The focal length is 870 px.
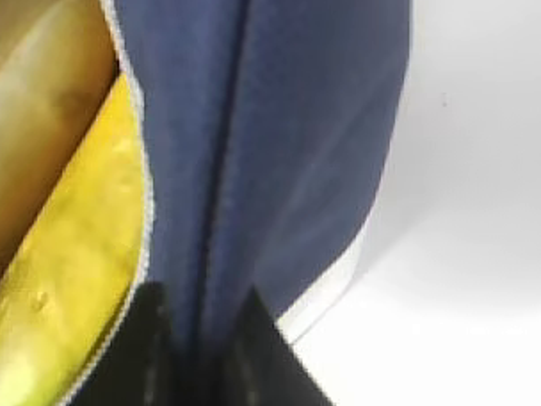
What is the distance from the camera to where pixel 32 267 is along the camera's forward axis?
0.203 meters

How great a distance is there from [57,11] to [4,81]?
2.1 cm

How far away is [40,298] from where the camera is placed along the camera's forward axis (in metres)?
0.202

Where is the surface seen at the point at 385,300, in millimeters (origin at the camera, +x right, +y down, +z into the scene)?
(36, 30, 282)

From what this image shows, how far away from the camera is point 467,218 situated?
268 millimetres

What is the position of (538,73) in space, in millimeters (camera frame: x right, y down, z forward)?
(76, -37, 255)

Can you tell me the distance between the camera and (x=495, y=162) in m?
0.262

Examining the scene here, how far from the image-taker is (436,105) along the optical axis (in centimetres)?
27.0

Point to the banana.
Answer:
(64, 282)

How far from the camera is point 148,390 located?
0.089 m

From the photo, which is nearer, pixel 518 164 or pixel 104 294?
pixel 104 294

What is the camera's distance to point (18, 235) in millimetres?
211

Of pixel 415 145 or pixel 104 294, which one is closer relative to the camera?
pixel 104 294

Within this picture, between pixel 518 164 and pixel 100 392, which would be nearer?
pixel 100 392

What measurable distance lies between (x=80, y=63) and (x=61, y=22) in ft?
0.034

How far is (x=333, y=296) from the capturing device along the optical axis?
0.951 feet

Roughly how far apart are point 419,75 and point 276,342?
0.614ft
